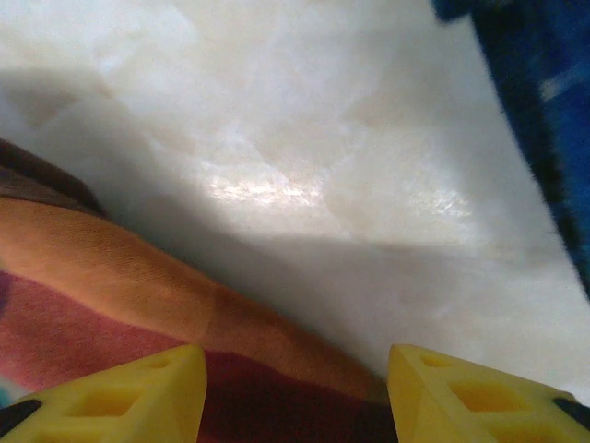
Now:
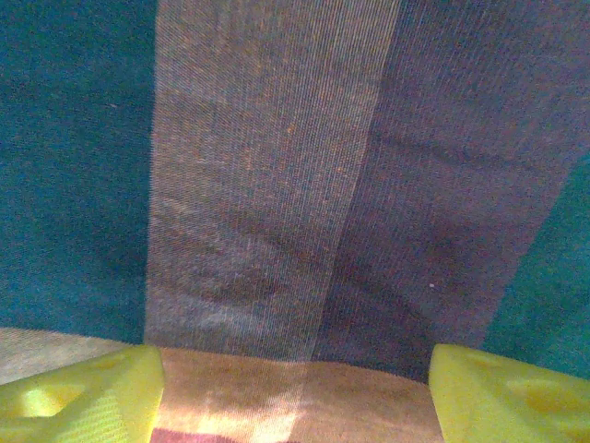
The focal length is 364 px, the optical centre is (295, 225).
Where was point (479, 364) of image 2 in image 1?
on the gripper
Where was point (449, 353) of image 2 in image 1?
on the gripper
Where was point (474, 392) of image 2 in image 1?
on the gripper
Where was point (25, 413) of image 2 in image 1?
on the gripper
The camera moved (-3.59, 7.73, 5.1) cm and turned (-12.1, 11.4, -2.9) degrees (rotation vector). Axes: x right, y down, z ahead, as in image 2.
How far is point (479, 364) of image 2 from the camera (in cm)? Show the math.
In image 1: it moves with the camera, so can't triangulate
Estimated depth ≈ 7.8 cm
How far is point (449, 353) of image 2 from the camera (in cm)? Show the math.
In image 1: it moves with the camera, so can't triangulate
Estimated depth ≈ 8.4 cm
